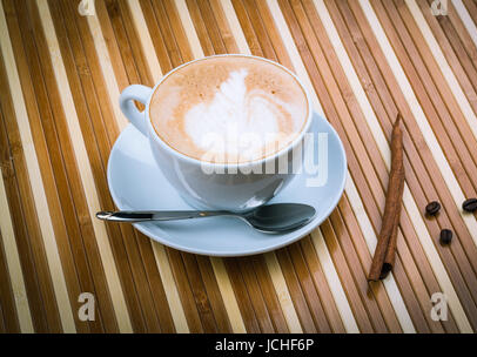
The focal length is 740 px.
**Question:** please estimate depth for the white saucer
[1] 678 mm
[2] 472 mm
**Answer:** 2

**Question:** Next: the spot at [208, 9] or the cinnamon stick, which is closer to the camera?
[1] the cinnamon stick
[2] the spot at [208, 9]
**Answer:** 1

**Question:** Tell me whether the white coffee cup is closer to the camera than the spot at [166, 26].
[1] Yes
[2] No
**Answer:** 1

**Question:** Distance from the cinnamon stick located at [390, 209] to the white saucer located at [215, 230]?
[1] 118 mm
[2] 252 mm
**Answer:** 1

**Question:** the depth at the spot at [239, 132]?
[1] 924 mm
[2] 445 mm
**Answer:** 2

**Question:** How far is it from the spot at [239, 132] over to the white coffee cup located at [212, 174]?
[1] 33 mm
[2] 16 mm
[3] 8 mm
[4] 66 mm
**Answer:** 1

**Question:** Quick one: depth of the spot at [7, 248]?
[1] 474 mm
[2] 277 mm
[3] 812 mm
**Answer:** 1

